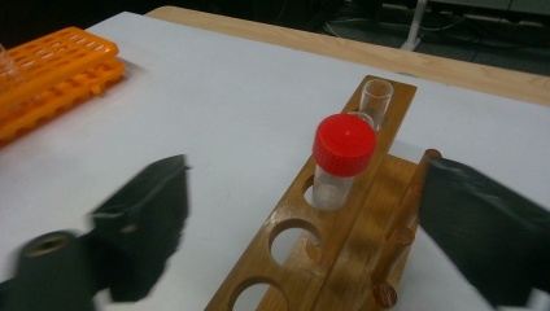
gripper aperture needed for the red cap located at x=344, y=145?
1.9 centimetres

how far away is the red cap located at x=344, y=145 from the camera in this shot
9.3 centimetres

